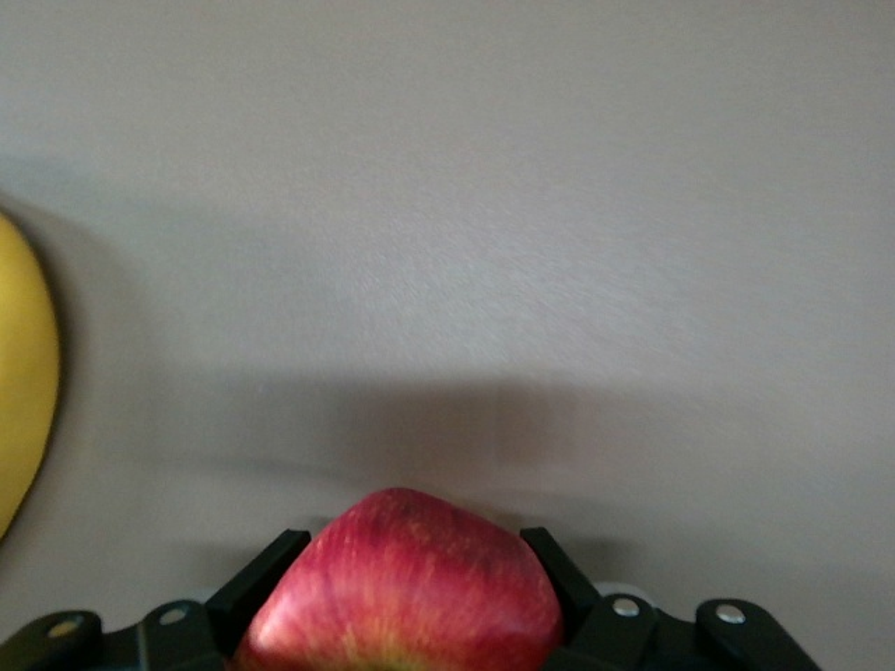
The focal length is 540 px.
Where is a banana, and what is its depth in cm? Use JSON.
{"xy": [30, 334], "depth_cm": 15.4}
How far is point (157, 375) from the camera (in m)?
0.17
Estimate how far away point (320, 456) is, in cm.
16.5
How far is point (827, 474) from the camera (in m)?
0.16
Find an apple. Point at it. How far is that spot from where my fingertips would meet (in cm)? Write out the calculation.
Where the fingertips would meet: at (417, 546), depth ≈ 16.4 cm
Apple: at (411, 583), depth ≈ 10.2 cm
Forward = object depth - fingertip depth = 10.2 - 16.4 = -6.2 cm
Right of the fingertips ≈ 0.3 cm
Down from the fingertips ≈ -1.6 cm
Straight-line distance = sqrt(forward^2 + right^2 + down^2) = sqrt((-6.2)^2 + 0.3^2 + (-1.6)^2) = 6.4 cm
